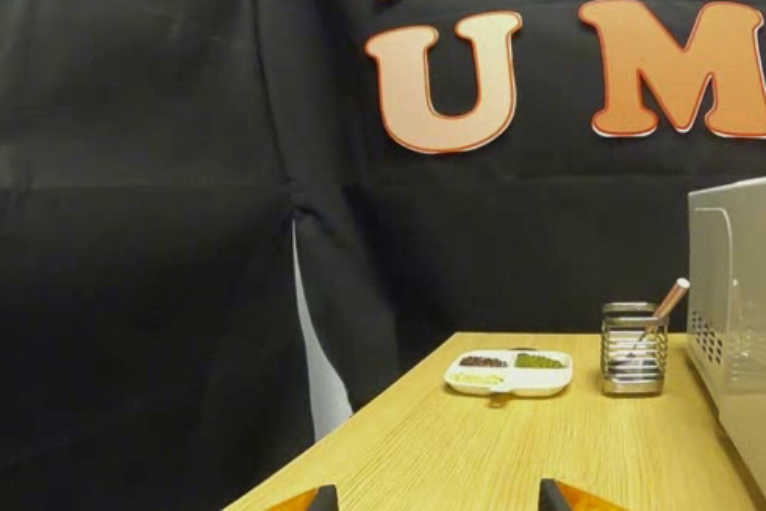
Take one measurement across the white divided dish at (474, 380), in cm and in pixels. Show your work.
Physical size ≈ 16.8 cm
Edges: (444, 372), (572, 372)
Size in pixels = 572 - 444 = 128 px
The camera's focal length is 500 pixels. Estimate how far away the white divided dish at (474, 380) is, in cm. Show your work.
Distance from the camera = focal length * physical size / size in pixels = 500 * 16.8 / 128 = 65.6 cm
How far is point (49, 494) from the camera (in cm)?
48.2
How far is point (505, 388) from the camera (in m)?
0.58
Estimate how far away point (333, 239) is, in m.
1.07
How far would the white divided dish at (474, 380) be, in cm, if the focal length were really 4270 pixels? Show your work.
Distance from the camera = focal length * physical size / size in pixels = 4270 * 16.8 / 128 = 560.4 cm
